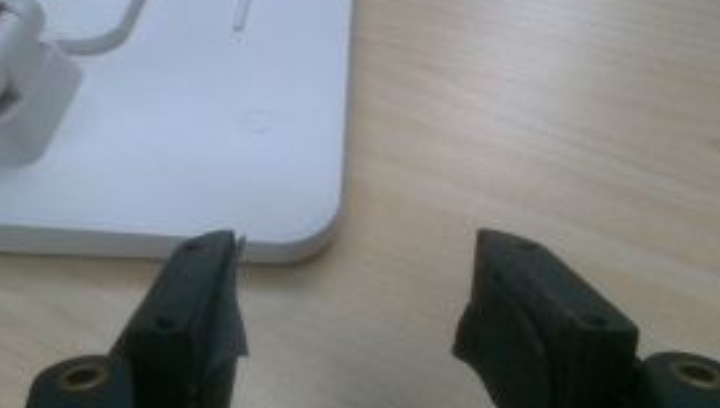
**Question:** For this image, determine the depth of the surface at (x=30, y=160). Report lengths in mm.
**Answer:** approx. 159 mm

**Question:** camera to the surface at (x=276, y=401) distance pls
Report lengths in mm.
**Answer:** approx. 129 mm

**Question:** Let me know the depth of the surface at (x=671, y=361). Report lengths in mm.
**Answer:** approx. 70 mm

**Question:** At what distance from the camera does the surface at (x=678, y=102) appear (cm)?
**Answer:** approx. 20.2 cm

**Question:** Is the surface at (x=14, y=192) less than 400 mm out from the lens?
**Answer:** yep

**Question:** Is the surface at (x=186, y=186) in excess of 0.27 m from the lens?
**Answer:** nope

